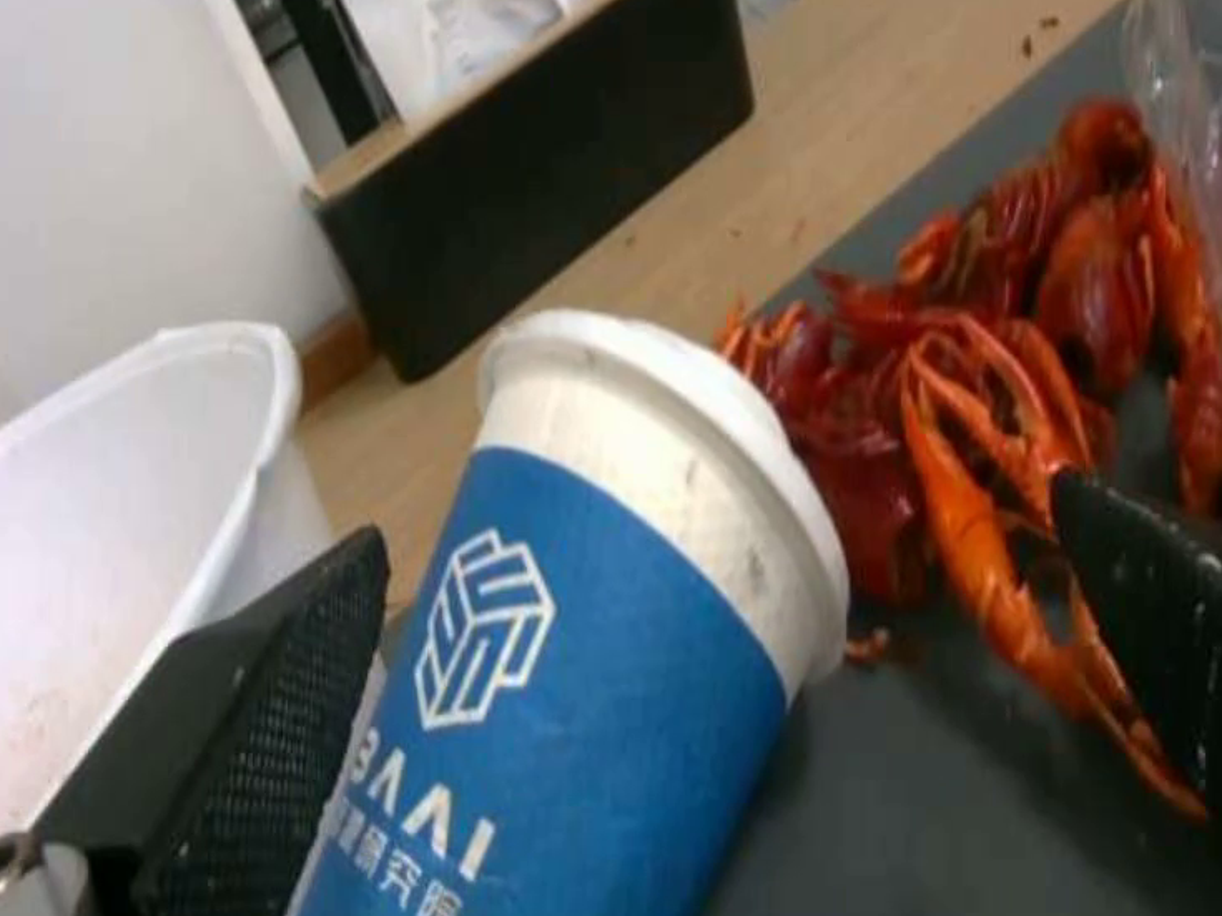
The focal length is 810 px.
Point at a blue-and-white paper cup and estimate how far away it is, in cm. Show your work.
Location: (632, 594)
Endpoints: (397, 661), (753, 783)
Size in the image = √((753 − 397)² + (783 − 661)²) = 376 px
Physical size ≈ 6.8 cm
Distance from the camera = focal length × physical size / size in the image = 810 × 6.8 / 376 = 14.6 cm
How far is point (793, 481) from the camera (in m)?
0.145
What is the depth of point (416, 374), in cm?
39.9
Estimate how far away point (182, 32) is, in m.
0.369
